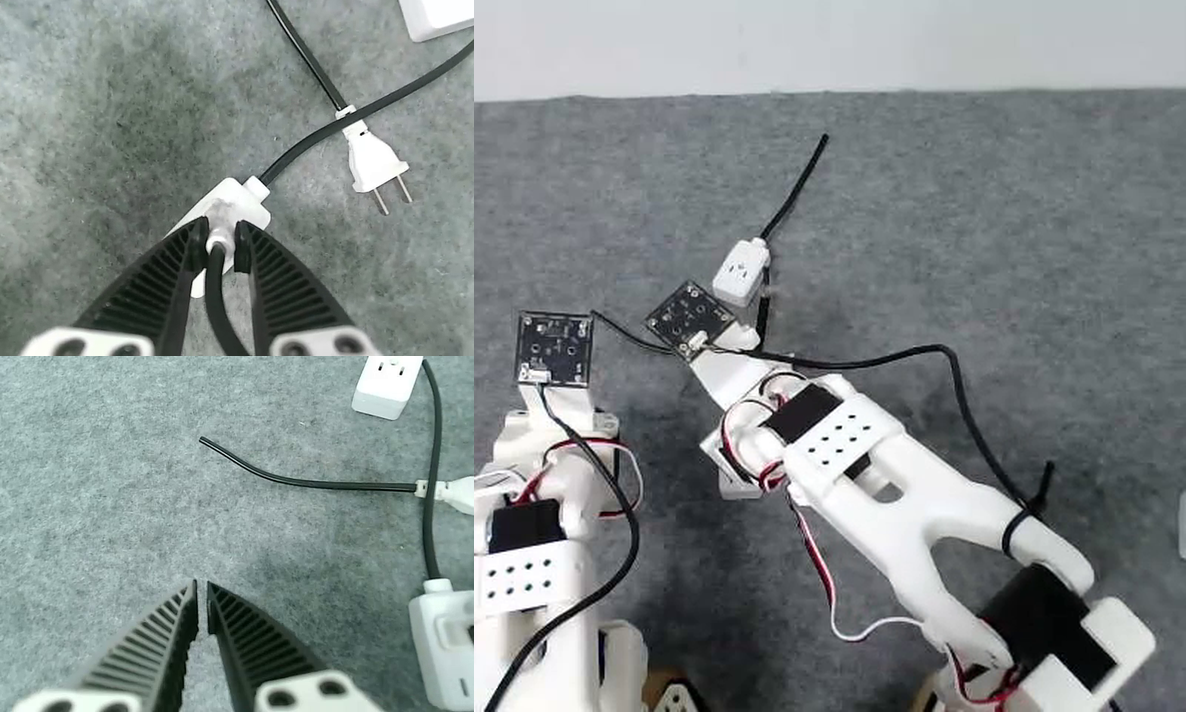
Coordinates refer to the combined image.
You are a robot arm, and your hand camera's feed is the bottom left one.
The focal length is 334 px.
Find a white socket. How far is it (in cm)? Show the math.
Position in the image: (387, 384)
Edges: (361, 374), (411, 391)
Size in the image = sqrt((411 - 361)^2 + (391 - 374)^2) = 53 px
Actual size ≈ 3.0 cm
Depth = focal length * actual size / size in the image = 334 * 3.0 / 53 = 18.9 cm
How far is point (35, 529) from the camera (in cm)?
21.6
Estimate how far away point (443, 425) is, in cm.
20.0
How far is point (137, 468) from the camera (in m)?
0.220
